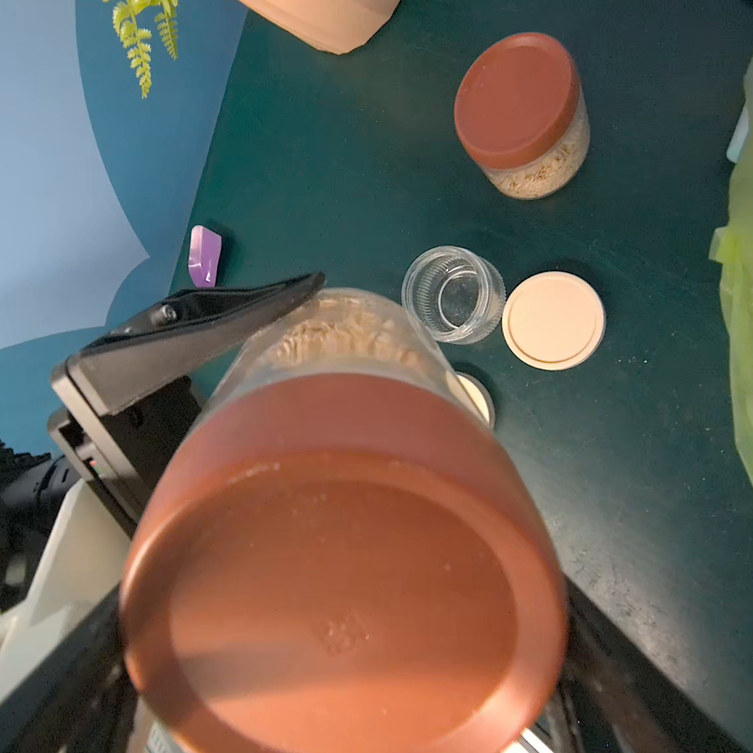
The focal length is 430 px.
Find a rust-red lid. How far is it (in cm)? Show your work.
Location: (346, 619)
Edge pixels: (127, 570), (559, 570)
Apparent size = 559 - 127 = 432 px
Real size ~ 7.2 cm
Distance from the camera = focal length * real size / apparent size = 430 * 7.2 / 432 = 7.2 cm
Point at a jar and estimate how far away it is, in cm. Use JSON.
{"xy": [523, 123], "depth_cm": 30.0}
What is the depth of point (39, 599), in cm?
11.4
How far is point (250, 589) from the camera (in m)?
0.074
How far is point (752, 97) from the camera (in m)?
0.183
